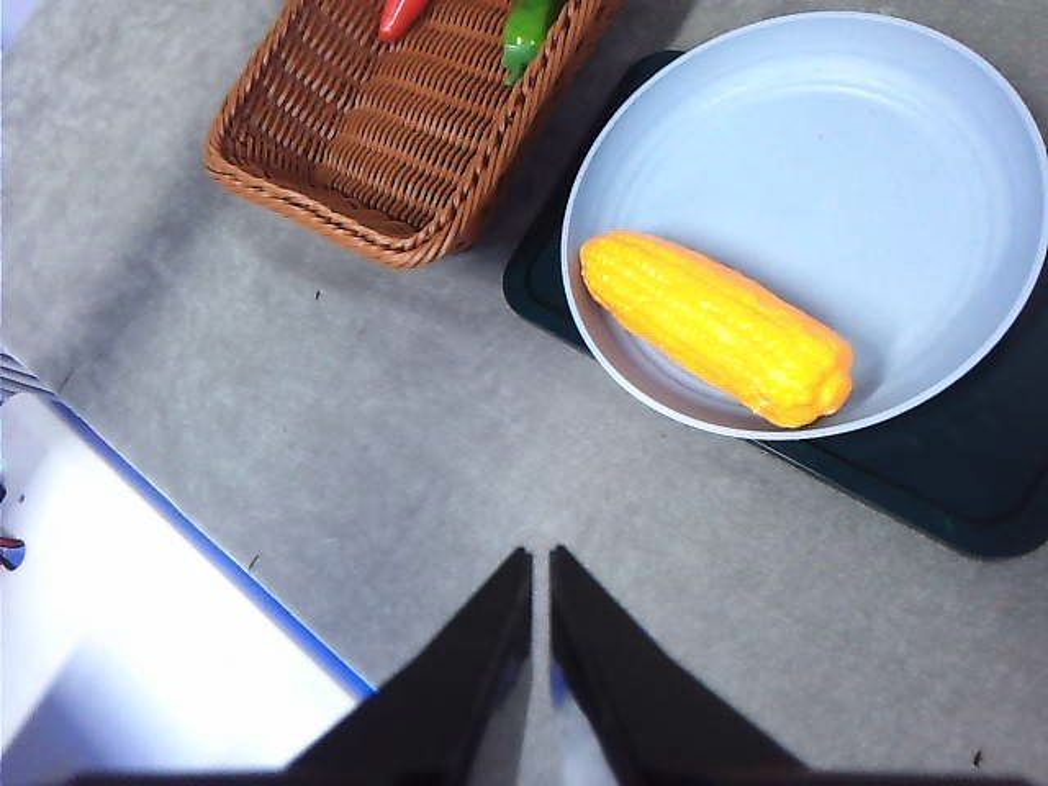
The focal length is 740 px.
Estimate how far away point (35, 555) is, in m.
0.474
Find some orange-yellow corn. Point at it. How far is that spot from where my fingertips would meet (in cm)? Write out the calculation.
Where the fingertips would meet: pixel (542, 568), depth ~ 12.3 cm
Orange-yellow corn: pixel (708, 315), depth ~ 30.1 cm
Ahead = object depth - fingertip depth = 30.1 - 12.3 = 17.8 cm
Right of the fingertips ~ 6.9 cm
Down from the fingertips ~ -6.0 cm
Straight-line distance = sqrt(ahead**2 + right**2 + down**2) = sqrt(17.8**2 + 6.9**2 + (-6.0)**2) = 20.0 cm
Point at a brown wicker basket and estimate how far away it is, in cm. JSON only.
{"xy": [380, 143], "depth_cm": 45.5}
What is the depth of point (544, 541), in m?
0.349
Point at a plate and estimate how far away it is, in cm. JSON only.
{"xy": [845, 156], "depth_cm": 34.3}
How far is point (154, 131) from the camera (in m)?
0.560
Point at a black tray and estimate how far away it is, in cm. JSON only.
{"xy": [955, 467], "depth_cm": 28.9}
